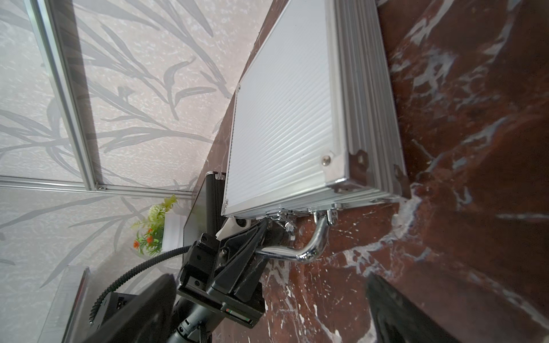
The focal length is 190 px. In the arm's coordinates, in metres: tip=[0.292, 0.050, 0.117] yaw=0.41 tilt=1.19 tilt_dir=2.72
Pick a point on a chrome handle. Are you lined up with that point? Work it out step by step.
Chrome handle: at (310, 249)
Going straight down, the gripper lands at: (393, 266)
Gap right in the image: about -0.044 m
Gap up in the image: about 0.010 m
Image right, in the arm's axes = (cos(yaw), sin(yaw)) = (cos(0.41), sin(0.41)) = (0.917, 0.399)
Image up, in the arm's axes = (-sin(yaw), cos(yaw)) = (-0.399, 0.917)
Move = gap right * image right + gap up * image up = -0.044 * (0.917, 0.399) + 0.010 * (-0.399, 0.917) = (-0.044, -0.008) m
Goal = tip + move = (0.292, 0.050) + (-0.044, -0.008) = (0.248, 0.042) m
Distance to move = sqrt((-0.044)^2 + (-0.008)^2) = 0.045 m
Lined up (within 0.02 m)? 0.045 >= 0.02, so no
